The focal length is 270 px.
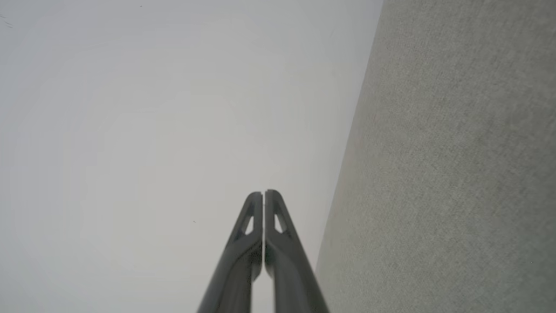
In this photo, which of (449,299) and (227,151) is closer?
(449,299)

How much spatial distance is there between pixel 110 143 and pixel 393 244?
0.556 metres

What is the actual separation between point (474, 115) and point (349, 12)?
410mm

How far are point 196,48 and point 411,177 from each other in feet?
1.421

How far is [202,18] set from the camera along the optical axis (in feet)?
1.538

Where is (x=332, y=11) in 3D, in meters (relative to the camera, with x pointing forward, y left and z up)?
(0.495, -0.101, 0.270)

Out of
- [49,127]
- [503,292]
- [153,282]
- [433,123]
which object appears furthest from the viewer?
[153,282]

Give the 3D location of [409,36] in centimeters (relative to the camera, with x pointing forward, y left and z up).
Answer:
(24.6, -12.0, 11.0)

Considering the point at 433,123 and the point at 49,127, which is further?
the point at 49,127

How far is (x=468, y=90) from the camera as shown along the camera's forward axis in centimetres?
17.4

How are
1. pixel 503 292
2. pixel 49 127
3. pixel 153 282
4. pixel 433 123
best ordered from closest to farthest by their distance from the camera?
1. pixel 503 292
2. pixel 433 123
3. pixel 49 127
4. pixel 153 282

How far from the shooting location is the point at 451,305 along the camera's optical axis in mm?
183

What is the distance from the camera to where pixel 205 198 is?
2.101 feet

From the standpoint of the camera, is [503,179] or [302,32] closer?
[503,179]

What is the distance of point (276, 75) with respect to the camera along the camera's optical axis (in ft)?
1.756

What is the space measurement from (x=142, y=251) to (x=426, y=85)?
29.30 inches

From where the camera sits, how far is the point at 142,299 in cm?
77.5

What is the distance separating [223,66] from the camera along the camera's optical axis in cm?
51.1

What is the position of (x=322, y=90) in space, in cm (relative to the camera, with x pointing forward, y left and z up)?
(56.4, -9.2, 13.9)

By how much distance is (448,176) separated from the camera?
0.620 ft

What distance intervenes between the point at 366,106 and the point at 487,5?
18.0cm

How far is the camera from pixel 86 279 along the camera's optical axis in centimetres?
70.6

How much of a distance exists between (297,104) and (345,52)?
0.139 metres
